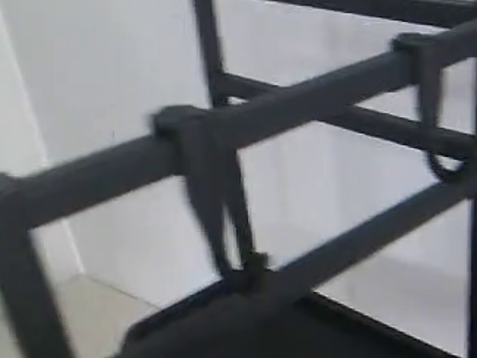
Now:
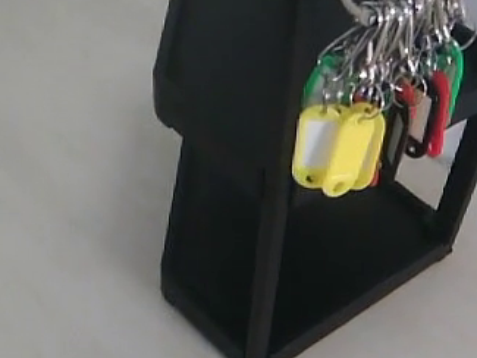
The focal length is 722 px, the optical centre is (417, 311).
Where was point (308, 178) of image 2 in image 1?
out of view
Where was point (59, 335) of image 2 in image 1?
out of view
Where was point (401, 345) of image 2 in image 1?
out of view
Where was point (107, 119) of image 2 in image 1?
out of view
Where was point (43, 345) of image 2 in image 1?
out of view
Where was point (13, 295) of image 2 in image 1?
out of view
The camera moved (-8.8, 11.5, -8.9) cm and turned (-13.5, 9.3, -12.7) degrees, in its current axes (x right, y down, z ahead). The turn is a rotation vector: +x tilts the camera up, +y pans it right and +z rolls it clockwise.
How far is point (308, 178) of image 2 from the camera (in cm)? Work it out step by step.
Match in image 1: out of view, so can't triangulate
Estimated depth ≈ 37.9 cm
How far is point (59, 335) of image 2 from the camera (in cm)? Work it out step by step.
Match in image 1: out of view, so can't triangulate
Estimated depth ≈ 49.5 cm
